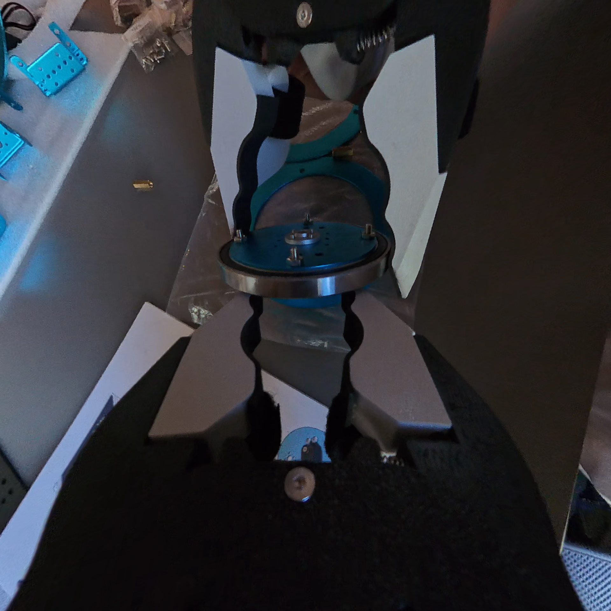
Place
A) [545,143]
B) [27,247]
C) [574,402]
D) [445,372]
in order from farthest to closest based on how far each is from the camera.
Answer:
1. [27,247]
2. [545,143]
3. [574,402]
4. [445,372]

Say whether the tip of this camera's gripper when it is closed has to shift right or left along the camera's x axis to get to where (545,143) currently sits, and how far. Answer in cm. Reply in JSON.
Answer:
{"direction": "right", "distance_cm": 16.1}

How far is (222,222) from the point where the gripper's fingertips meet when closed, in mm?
99

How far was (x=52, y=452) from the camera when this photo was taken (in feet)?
0.62

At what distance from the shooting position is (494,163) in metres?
0.18

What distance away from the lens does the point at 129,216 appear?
0.22m

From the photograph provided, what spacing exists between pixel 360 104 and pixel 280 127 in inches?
2.32

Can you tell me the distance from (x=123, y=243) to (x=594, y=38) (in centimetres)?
38.5

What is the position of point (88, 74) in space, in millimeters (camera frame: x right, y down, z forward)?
(-223, -237, 264)

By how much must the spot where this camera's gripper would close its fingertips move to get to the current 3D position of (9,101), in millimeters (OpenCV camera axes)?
(-302, -193, 109)

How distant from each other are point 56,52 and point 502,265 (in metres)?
0.43

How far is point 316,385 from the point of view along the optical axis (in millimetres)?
167

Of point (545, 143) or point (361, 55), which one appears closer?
point (361, 55)

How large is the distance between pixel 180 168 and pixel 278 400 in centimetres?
21.0

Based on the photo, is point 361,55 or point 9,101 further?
point 9,101

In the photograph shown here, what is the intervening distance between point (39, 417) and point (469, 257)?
0.33 metres

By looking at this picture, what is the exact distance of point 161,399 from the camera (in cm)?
7.0

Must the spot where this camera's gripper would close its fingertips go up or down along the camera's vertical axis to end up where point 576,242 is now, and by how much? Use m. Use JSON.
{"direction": "up", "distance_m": 0.024}

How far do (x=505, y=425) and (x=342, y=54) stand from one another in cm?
19.5

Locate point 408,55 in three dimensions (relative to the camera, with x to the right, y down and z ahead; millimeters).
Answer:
(34, -82, 85)

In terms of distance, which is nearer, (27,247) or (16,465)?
(16,465)

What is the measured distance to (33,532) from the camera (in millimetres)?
176

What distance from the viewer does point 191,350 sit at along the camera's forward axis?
86 mm

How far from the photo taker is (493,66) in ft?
0.62

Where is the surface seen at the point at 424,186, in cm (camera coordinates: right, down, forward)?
(4.7, -4.8, 10.2)

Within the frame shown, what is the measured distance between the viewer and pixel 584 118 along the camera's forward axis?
171mm

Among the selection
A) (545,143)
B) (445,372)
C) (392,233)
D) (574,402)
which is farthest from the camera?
(545,143)
